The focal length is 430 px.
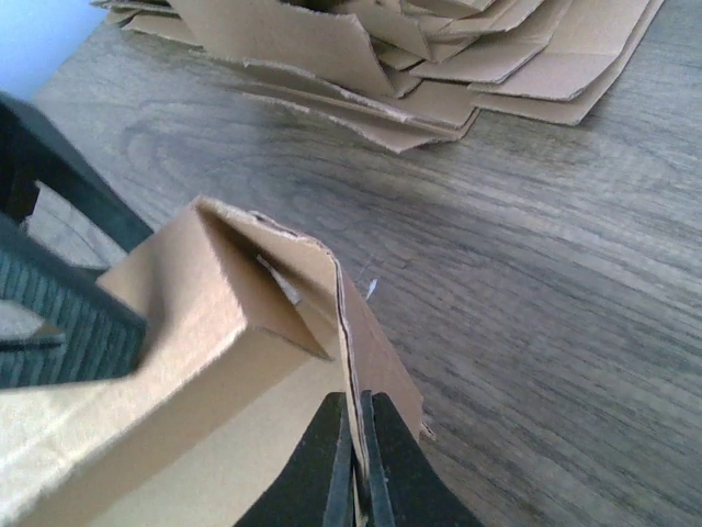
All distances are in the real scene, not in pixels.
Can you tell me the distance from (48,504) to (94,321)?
0.167 feet

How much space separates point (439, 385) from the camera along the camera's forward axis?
19.4cm

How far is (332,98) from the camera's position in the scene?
0.231 m

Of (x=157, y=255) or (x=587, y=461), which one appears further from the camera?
(x=587, y=461)

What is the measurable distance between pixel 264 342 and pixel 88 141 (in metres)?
0.390

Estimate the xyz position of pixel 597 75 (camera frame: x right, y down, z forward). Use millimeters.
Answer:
(124, -94, 211)

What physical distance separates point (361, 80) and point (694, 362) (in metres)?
0.213

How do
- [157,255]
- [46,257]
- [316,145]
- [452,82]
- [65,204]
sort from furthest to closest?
1. [65,204]
2. [316,145]
3. [452,82]
4. [157,255]
5. [46,257]

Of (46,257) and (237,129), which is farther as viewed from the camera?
(237,129)

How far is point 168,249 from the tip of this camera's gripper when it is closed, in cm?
7.0

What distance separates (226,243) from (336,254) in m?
0.124

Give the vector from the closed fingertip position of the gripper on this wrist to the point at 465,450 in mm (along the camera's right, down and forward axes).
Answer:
(47, 44, 83)

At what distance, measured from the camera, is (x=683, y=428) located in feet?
0.514

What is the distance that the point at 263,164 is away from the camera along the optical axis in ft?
0.980

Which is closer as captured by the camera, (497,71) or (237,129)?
(497,71)

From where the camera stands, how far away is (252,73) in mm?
264

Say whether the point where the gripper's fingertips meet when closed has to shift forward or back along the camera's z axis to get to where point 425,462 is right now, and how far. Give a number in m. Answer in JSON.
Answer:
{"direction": "back", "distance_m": 0.032}

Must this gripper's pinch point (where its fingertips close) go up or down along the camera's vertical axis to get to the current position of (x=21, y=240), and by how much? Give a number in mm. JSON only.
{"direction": "up", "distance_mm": 39}

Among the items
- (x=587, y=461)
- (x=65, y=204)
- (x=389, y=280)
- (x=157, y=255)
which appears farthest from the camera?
(x=65, y=204)

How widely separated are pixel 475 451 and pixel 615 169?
15.0 centimetres

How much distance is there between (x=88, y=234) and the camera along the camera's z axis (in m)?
0.337

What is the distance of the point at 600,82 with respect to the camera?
21.8cm

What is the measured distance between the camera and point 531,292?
19.7 centimetres

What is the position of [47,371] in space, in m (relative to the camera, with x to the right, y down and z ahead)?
(-0.067, 0.024, 0.094)

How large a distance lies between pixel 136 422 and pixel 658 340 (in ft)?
0.620

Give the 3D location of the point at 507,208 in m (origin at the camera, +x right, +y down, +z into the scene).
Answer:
(0.082, -0.029, 0.220)

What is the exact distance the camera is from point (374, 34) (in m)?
0.271
